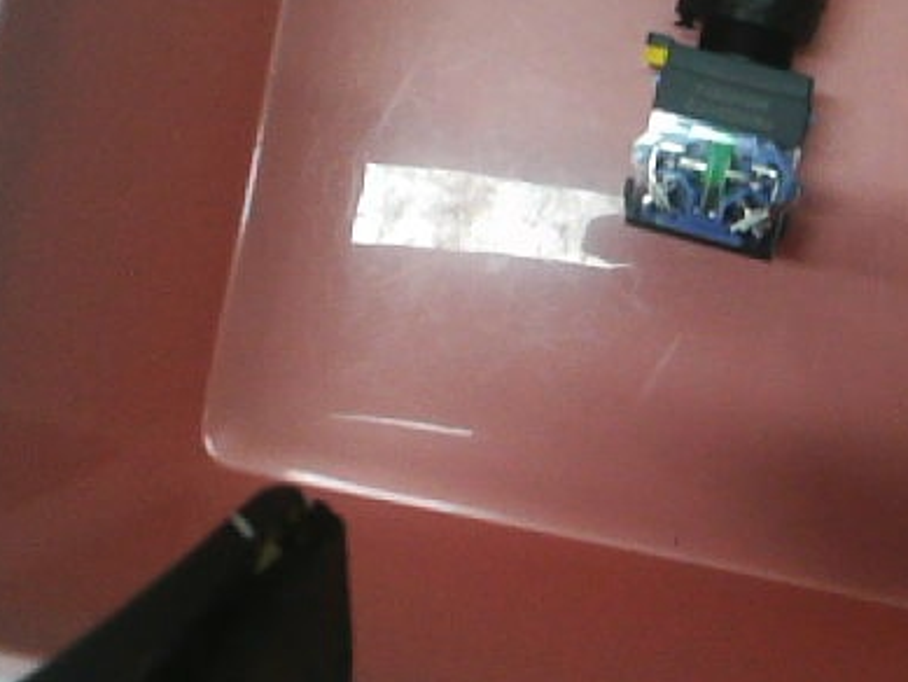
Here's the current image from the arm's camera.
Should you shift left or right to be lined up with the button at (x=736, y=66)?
right

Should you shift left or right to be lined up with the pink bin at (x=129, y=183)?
left

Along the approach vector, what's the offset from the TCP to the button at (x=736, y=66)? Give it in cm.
14.3

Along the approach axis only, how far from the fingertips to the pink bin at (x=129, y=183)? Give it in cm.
12.1

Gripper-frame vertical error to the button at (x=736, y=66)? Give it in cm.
up 2.2

